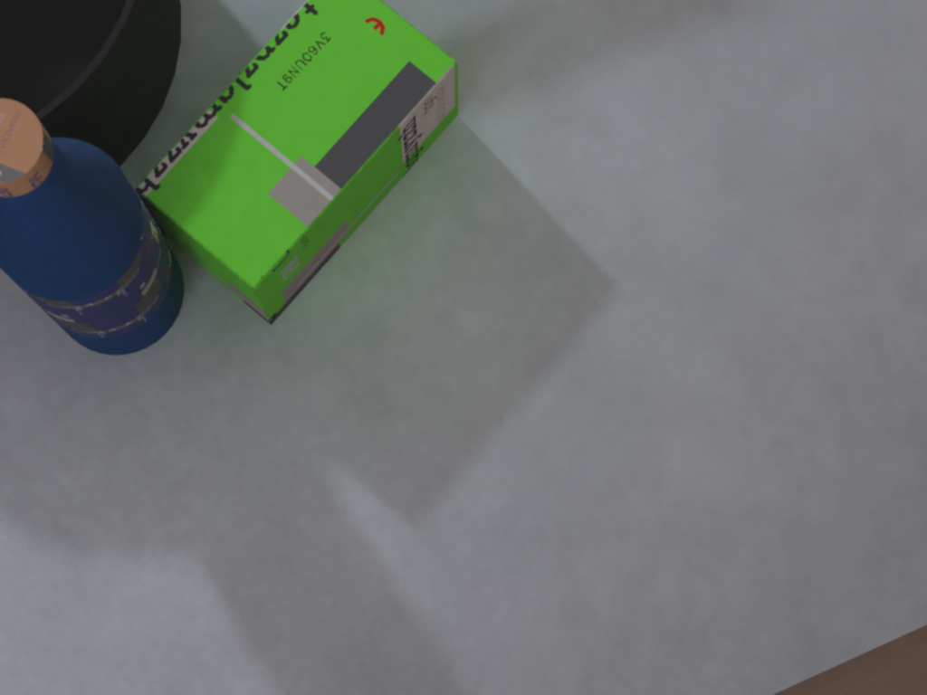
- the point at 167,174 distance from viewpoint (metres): 0.812
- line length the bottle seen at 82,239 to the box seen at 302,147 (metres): 0.128
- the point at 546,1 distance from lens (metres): 0.905
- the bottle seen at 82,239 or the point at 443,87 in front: bottle seen at 82,239
